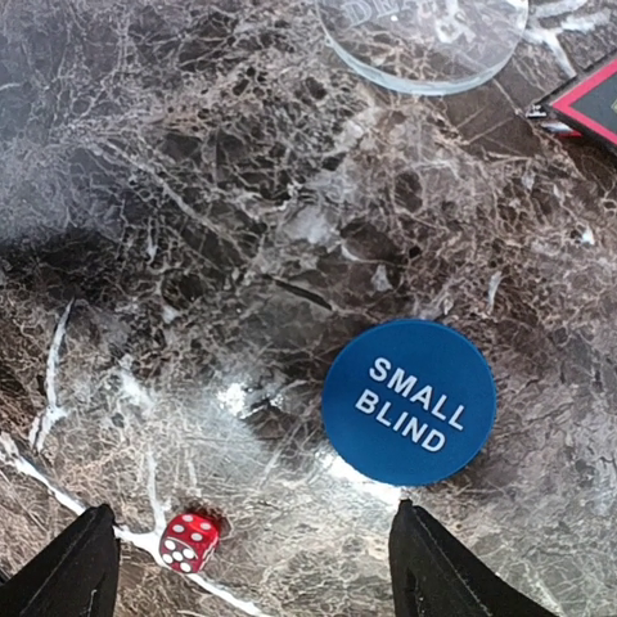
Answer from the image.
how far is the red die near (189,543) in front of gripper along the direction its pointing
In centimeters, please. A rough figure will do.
2 centimeters
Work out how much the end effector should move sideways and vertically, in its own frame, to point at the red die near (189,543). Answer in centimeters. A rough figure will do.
left by 2 centimeters, then down by 4 centimeters
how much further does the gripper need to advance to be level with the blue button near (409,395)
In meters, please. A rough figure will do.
0.03 meters
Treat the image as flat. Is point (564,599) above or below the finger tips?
below
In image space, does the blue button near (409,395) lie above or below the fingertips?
above
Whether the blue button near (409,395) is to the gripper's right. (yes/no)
yes
